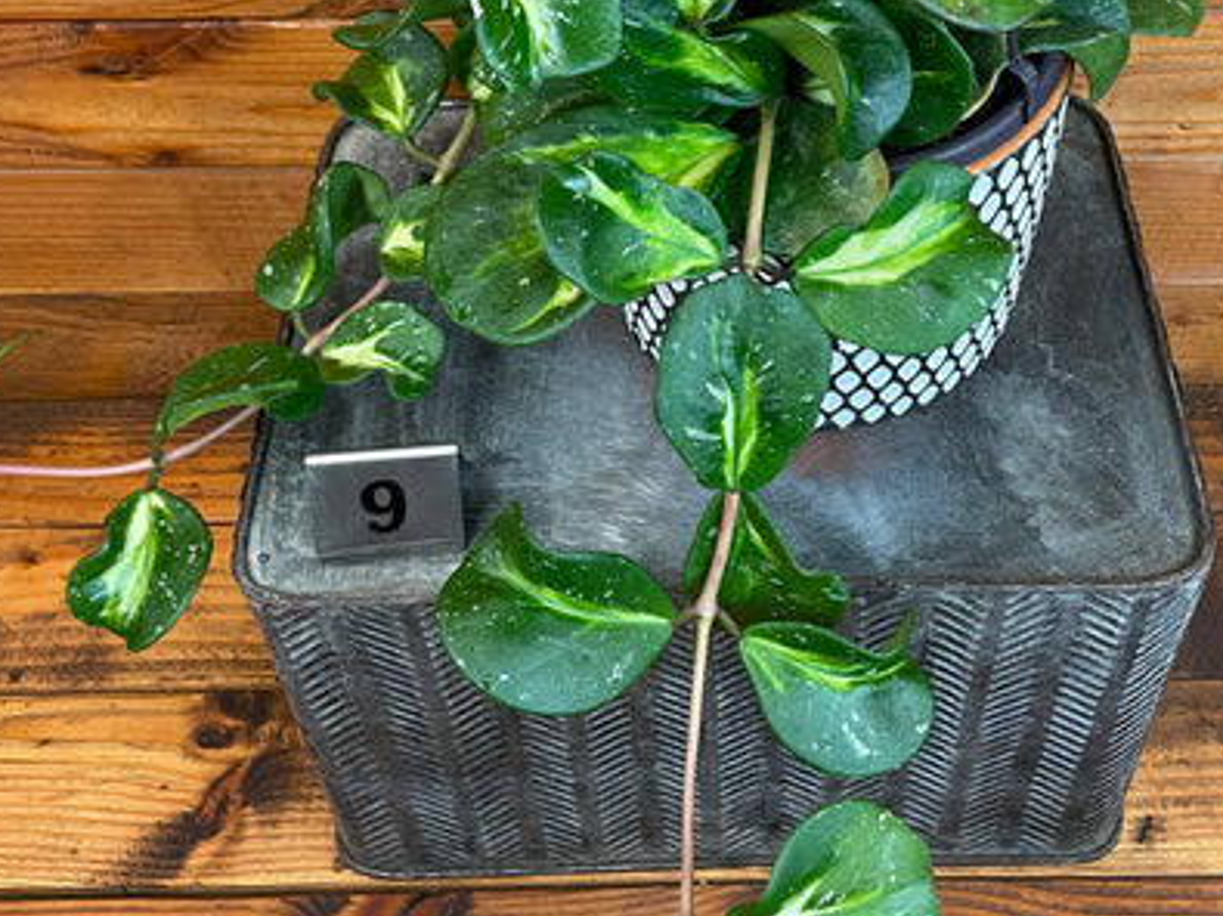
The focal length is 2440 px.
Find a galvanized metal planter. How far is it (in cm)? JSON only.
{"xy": [896, 505], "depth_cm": 78.8}
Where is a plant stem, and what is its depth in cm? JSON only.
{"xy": [688, 827], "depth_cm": 65.0}
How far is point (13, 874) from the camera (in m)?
0.887
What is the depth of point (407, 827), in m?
0.851
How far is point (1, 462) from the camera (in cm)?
101.0
